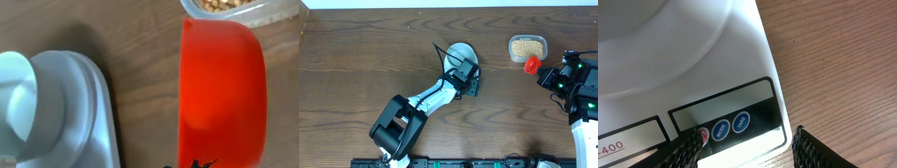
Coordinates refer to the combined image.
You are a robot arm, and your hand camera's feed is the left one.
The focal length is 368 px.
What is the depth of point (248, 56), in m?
0.118
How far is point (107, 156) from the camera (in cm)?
35.9
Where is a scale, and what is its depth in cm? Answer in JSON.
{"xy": [98, 140], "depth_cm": 36.7}
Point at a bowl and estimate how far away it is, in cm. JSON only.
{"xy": [19, 99], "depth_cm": 41.4}
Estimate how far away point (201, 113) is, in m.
0.110
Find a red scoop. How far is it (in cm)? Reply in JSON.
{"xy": [224, 99], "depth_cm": 11.1}
